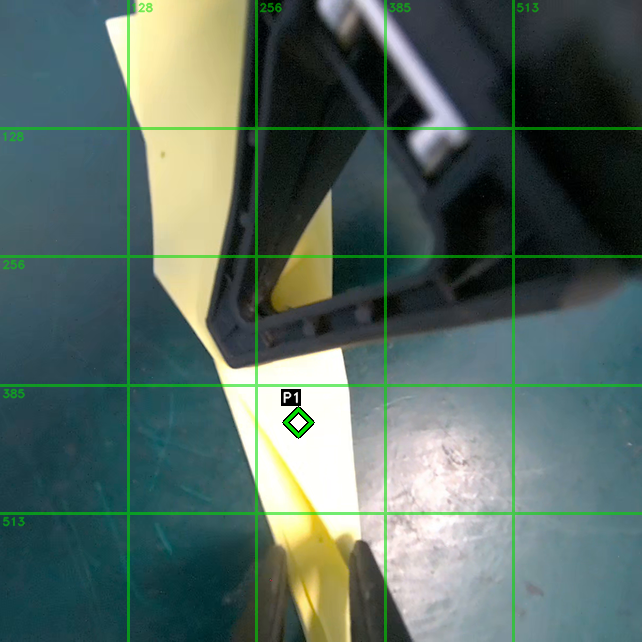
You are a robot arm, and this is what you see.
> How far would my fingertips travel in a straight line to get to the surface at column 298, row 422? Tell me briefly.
1.1 inches from the fingertips.
